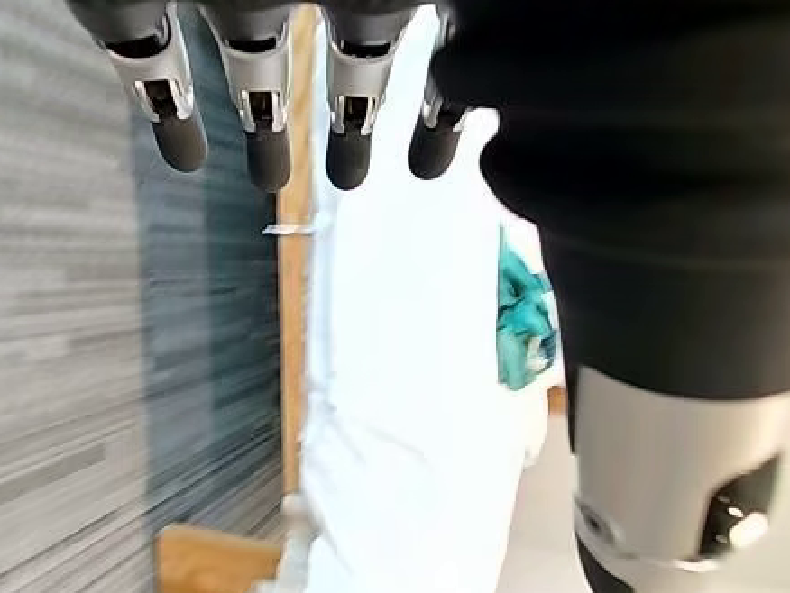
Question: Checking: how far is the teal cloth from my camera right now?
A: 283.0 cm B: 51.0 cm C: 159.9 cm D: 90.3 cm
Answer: D

